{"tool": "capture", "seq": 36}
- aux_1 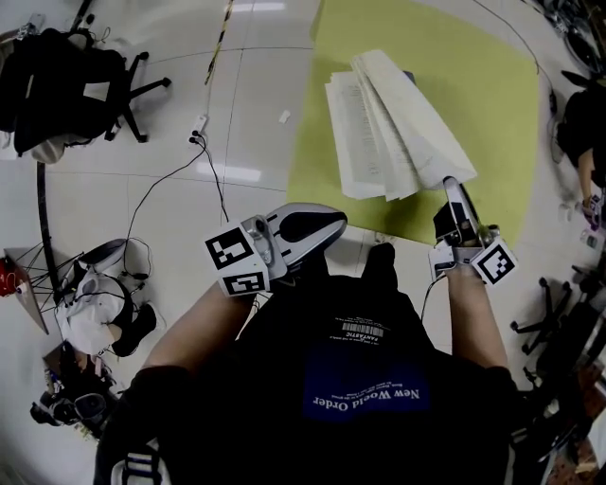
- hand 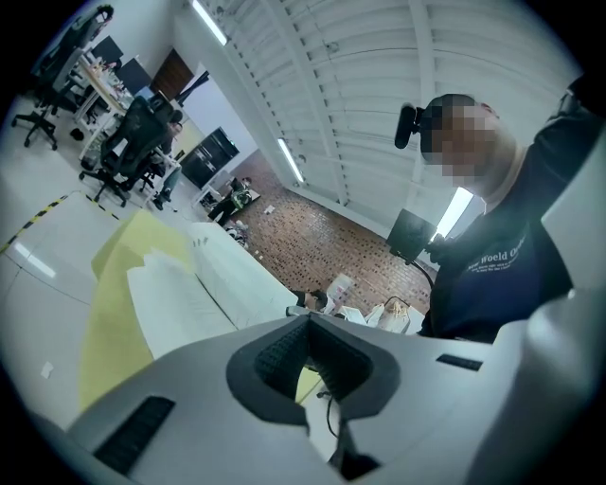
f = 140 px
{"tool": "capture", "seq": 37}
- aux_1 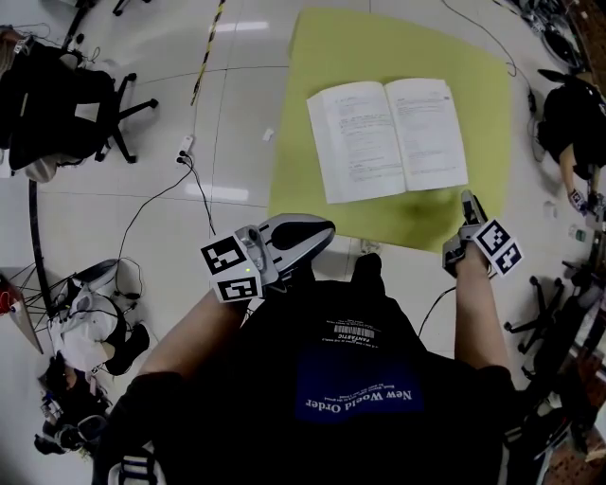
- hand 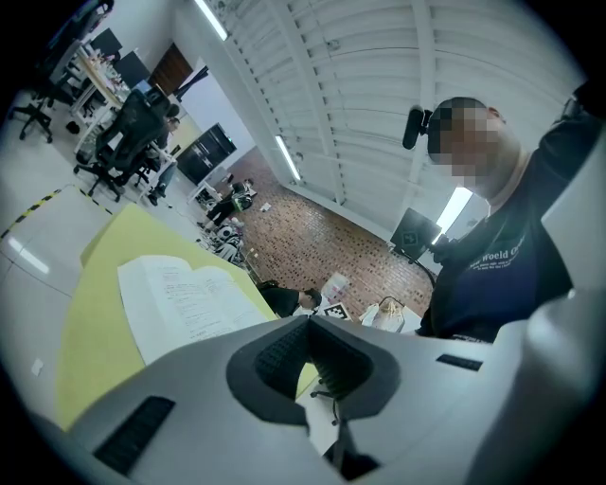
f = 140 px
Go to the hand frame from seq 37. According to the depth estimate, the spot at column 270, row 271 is 3.18 meters from the camera.
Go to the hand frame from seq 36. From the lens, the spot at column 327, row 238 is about 3.20 meters away.
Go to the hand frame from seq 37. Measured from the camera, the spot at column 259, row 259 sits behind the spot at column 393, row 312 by 1.72 meters.
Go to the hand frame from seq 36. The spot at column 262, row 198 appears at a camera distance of 4.82 meters.
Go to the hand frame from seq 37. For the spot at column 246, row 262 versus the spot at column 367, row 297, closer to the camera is the spot at column 367, row 297.
